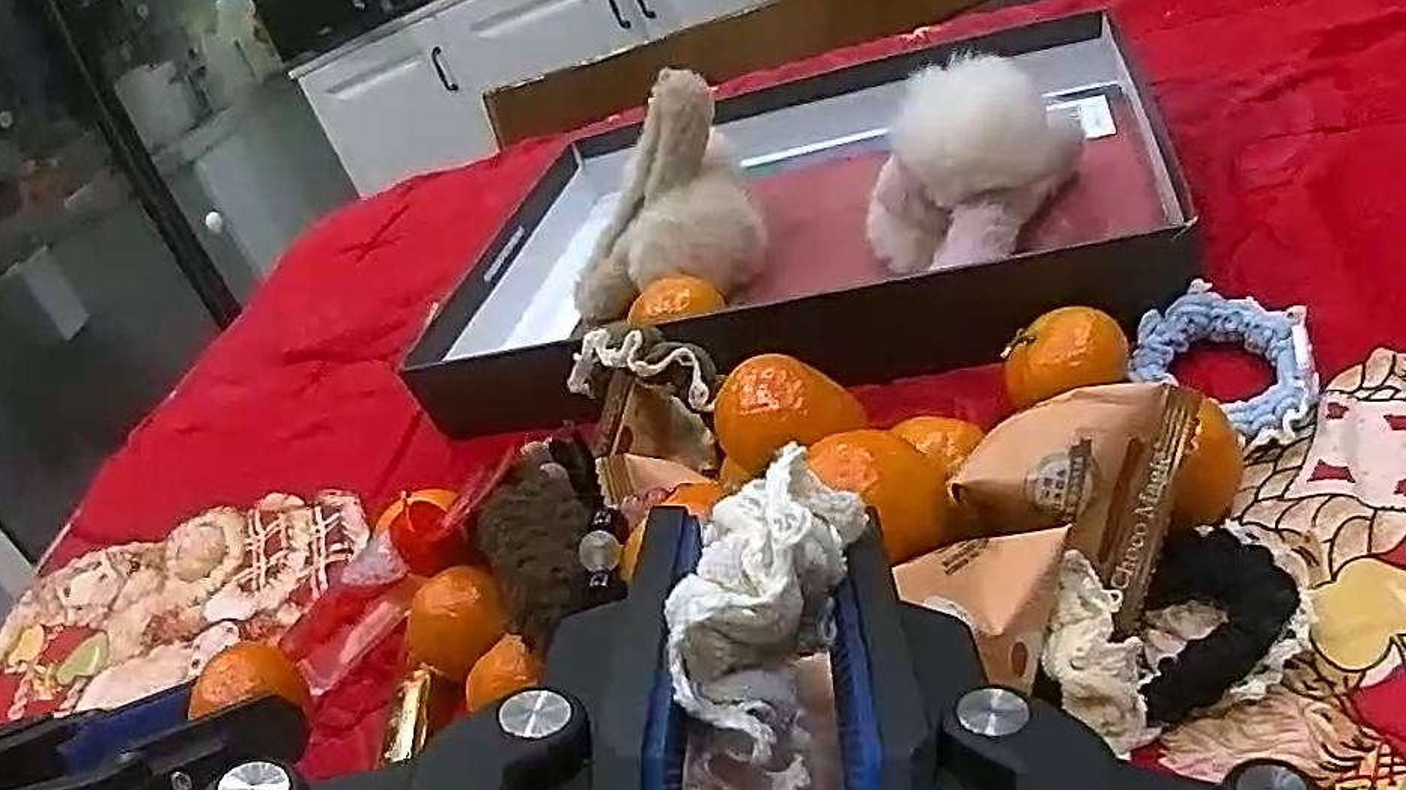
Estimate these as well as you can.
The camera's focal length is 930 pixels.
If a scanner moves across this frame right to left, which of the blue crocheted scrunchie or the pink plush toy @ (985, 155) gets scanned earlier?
the blue crocheted scrunchie
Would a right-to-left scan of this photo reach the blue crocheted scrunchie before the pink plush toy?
yes
